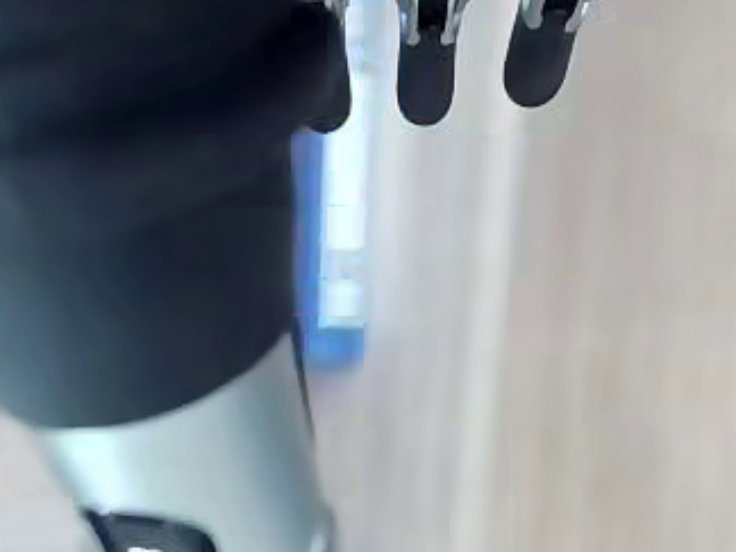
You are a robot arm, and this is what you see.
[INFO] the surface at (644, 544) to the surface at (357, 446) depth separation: 29.9 centimetres
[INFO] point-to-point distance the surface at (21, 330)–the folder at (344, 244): 29.2 centimetres
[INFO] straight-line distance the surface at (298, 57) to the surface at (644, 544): 67.2 centimetres
